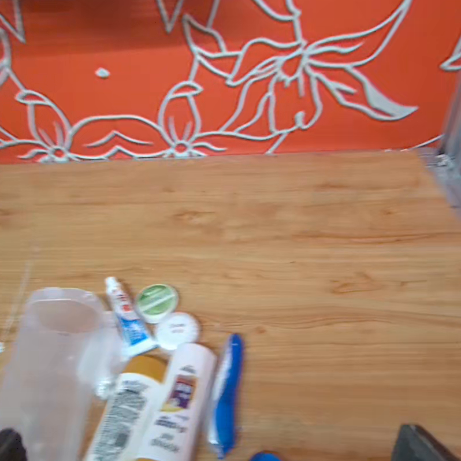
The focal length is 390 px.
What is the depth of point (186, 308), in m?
0.43
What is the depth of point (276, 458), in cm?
30.5
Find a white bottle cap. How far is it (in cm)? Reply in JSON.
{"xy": [179, 328], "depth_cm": 40.4}
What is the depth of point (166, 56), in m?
0.65
